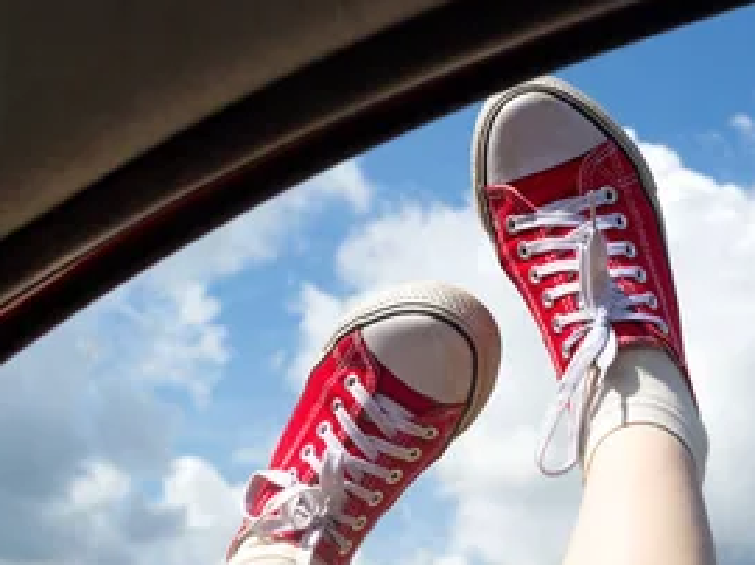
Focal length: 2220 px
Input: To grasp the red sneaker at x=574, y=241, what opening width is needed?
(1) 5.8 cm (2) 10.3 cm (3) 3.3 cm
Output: 2
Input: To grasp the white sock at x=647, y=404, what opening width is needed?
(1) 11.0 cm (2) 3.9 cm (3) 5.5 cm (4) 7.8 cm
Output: 4
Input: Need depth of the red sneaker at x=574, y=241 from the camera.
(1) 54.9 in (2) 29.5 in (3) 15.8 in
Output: 1
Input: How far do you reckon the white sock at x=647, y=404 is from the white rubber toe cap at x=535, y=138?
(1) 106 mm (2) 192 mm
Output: 2
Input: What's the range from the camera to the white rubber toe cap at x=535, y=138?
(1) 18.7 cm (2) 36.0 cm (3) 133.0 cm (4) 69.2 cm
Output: 3
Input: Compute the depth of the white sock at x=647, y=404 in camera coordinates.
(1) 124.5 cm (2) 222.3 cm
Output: 1
